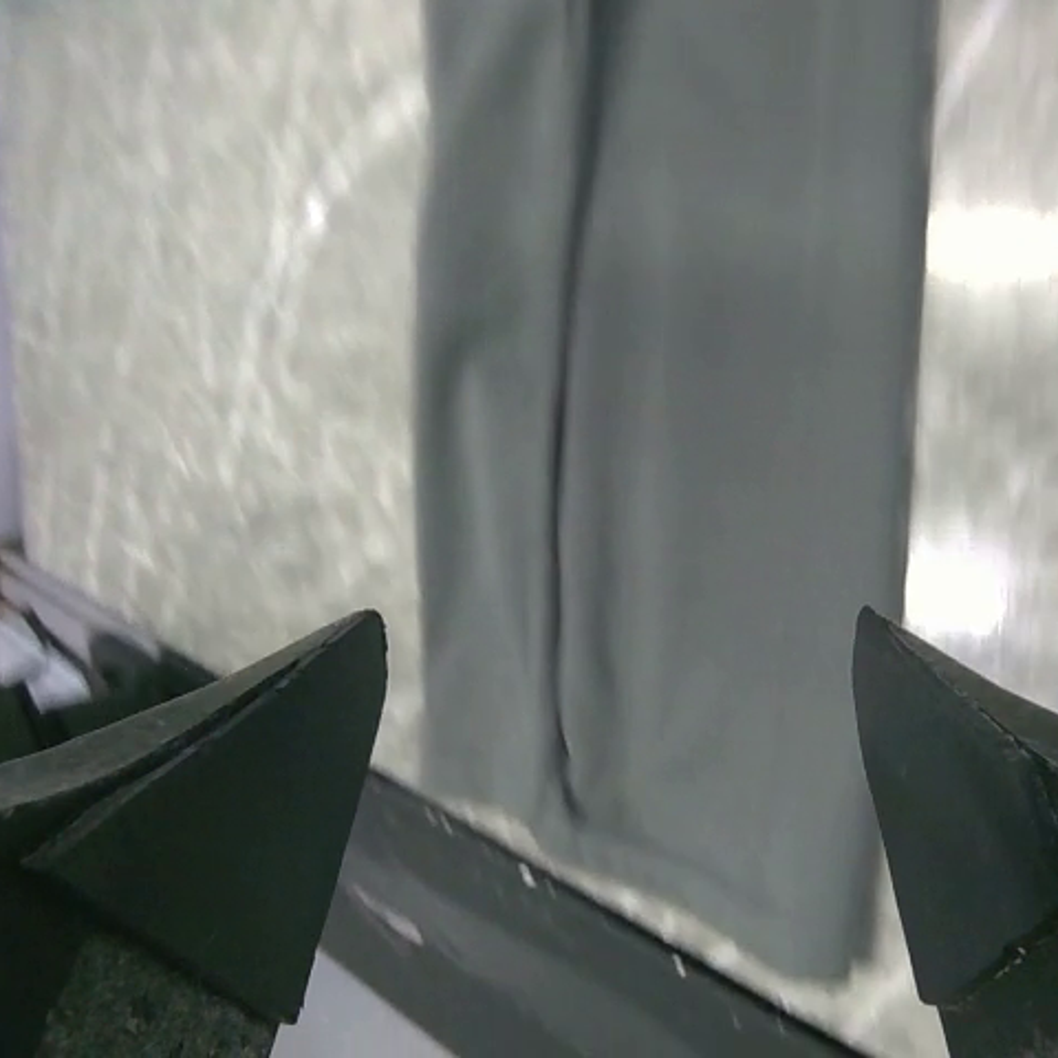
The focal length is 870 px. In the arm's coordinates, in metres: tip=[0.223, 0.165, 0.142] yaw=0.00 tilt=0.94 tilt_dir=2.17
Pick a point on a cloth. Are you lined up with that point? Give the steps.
Cloth: at (675, 210)
Going straight down, the gripper lands at: (911, 537)
Error right in the image ≈ -0.084 m
Error up in the image ≈ 0.102 m
Image right, in the arm's axes = (cos(yaw), sin(yaw)) = (cos(0.00), sin(0.00)) = (1.000, 0.000)
Image up, in the arm's axes = (-sin(yaw), cos(yaw)) = (0.000, 1.000)
Move = error right × image right + error up × image up = -0.084 × (1.000, 0.000) + 0.102 × (0.000, 1.000) = (-0.084, 0.102) m
Target = tip + move = (0.223, 0.165) + (-0.084, 0.102) = (0.139, 0.267) m
Distance to move = √((-0.084)² + 0.102²) = 0.132 m
Lined up (within 0.02 m)? 0.132 ≥ 0.02, so no
